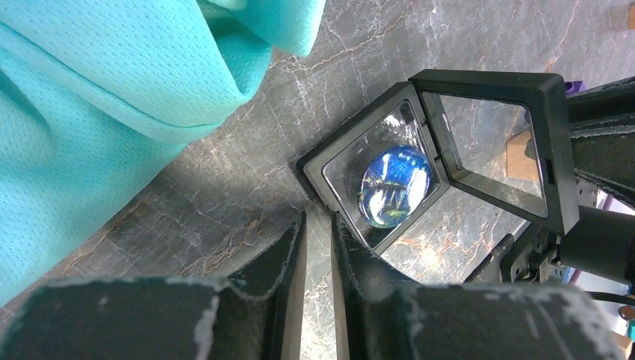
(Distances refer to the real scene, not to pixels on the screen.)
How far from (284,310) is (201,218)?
76mm

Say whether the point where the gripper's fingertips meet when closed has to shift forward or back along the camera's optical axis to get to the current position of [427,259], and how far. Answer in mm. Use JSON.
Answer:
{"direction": "forward", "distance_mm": 68}

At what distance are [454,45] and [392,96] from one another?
75 millimetres

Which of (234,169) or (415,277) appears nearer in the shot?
(234,169)

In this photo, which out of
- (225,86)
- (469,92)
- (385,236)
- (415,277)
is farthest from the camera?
(415,277)

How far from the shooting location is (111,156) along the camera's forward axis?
0.317ft

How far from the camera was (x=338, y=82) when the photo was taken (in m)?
0.15

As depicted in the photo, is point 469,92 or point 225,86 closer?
point 225,86

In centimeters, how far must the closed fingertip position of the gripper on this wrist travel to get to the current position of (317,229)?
1.1

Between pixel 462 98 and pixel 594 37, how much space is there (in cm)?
30.5

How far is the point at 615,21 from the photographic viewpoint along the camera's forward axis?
0.35m

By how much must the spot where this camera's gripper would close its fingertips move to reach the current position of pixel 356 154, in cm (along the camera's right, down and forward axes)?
(1.8, -3.1, 0.2)

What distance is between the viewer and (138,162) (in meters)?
0.10

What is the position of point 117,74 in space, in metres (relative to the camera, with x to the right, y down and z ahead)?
(-0.044, -0.023, 0.068)

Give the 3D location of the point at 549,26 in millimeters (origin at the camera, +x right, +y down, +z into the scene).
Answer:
(186, -127, 263)

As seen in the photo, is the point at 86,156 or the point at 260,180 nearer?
the point at 86,156

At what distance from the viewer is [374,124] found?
0.503 feet

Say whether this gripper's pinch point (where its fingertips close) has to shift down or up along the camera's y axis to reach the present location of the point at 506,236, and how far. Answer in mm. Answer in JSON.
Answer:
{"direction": "down", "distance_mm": 30}

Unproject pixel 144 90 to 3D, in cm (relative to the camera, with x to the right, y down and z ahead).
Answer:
(-3.9, -2.0, 7.1)

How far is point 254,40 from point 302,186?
0.07m

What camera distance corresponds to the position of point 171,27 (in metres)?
0.07

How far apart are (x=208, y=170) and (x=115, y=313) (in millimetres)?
97

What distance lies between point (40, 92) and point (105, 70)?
0.04m

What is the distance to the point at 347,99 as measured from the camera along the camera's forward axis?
15.6 centimetres

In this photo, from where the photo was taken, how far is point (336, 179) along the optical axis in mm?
149

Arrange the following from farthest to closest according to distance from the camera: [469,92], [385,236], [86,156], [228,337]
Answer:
[385,236] → [469,92] → [86,156] → [228,337]

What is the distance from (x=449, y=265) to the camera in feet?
0.77
